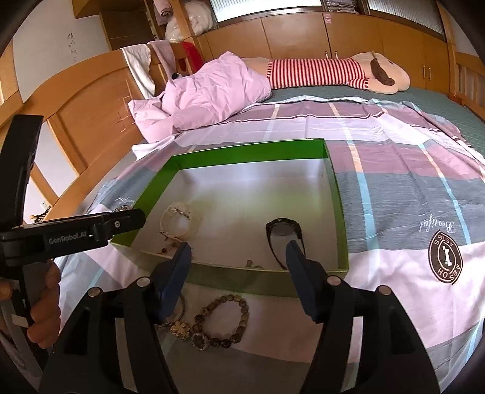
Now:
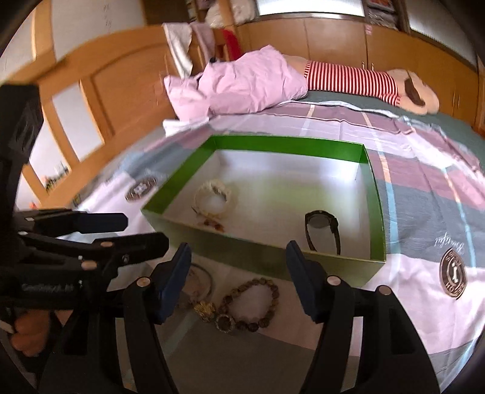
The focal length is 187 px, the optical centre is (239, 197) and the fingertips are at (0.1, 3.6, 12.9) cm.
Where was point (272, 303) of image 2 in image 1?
[242, 319]
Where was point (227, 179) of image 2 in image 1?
[192, 198]
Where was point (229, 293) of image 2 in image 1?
[199, 313]
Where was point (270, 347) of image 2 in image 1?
[244, 361]
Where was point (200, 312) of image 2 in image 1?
[175, 333]
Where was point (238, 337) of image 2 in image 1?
[213, 354]
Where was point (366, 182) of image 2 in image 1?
[329, 179]
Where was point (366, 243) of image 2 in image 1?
[334, 245]
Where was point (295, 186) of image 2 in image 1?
[258, 194]
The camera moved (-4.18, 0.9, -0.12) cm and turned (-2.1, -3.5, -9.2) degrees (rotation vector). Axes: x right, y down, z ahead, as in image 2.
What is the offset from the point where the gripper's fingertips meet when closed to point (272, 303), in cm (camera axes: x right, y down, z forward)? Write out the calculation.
Same point in image 1: (242, 319)
Lens distortion: too large to triangulate
Depth ≈ 17.2 cm
Right of the camera ≈ 3.5 cm
Down from the camera ≈ 11.1 cm
Offset = (right, down, depth) - fingertips = (3.5, 11.1, 17.2) - (0.1, 3.6, 12.9) = (3.4, 7.5, 4.3) cm
Between the fingers? no
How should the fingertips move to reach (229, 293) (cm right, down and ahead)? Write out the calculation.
Same point in image 1: (199, 313)
Lens distortion: too large to triangulate
Depth ≈ 19.1 cm
Right of the camera ≈ -1.2 cm
Down from the camera ≈ 10.8 cm
Offset = (right, down, depth) - fingertips = (-1.2, 10.8, 19.1) - (0.1, 3.6, 12.9) = (-1.3, 7.2, 6.2) cm
Between the fingers? no
